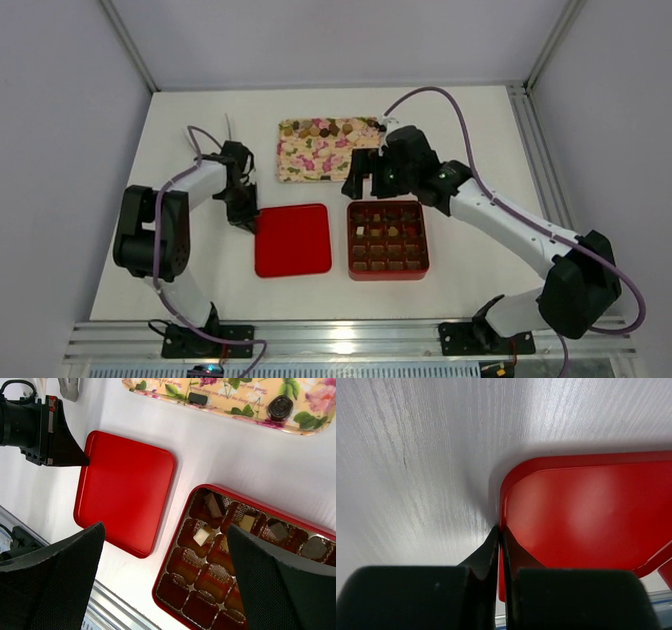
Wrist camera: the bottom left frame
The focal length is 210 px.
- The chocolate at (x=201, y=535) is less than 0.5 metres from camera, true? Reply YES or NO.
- YES.
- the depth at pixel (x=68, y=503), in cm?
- 42.7 centimetres.
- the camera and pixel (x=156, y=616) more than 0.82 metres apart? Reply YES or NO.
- NO.
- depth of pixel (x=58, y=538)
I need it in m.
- 0.450 metres.
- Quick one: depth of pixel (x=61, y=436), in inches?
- 12.5 inches.
